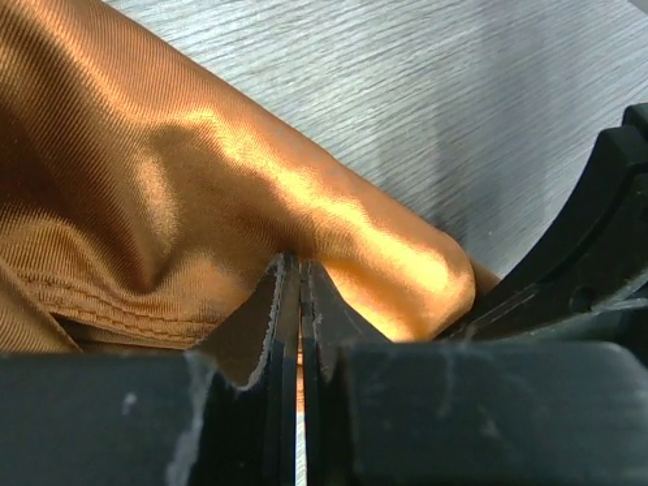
- L/R of the fabric at (94, 196) w.r.t. gripper: left
